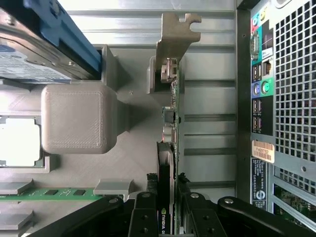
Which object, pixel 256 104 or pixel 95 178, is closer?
pixel 256 104

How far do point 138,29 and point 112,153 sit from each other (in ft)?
0.48

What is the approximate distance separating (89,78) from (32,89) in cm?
8.5

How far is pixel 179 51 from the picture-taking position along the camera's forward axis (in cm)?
11.5

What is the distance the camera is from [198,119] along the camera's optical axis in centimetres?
22.8

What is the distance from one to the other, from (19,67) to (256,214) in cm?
17.3

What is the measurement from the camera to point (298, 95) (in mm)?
145

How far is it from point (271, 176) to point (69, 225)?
0.676ft

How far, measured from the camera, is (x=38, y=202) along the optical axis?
0.711 ft

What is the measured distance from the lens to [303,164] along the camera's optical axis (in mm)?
141

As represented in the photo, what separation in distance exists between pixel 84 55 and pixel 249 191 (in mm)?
213

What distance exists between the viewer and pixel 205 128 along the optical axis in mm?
228

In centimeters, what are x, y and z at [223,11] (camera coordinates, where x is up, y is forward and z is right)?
(12.8, 22.5, 7.7)

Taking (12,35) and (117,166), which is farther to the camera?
(117,166)

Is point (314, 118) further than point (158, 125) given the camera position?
No

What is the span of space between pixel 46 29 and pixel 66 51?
0.03m

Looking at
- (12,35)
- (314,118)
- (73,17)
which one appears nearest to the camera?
(12,35)

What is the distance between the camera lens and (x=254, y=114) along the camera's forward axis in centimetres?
20.3

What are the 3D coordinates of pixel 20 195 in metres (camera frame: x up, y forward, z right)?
(-0.076, 0.195, -0.139)

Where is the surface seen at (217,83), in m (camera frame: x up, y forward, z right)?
(0.043, 0.227, 0.070)

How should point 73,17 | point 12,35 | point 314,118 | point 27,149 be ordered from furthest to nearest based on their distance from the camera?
point 73,17
point 27,149
point 314,118
point 12,35

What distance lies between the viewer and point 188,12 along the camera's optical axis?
0.22m

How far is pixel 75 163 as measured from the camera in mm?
217
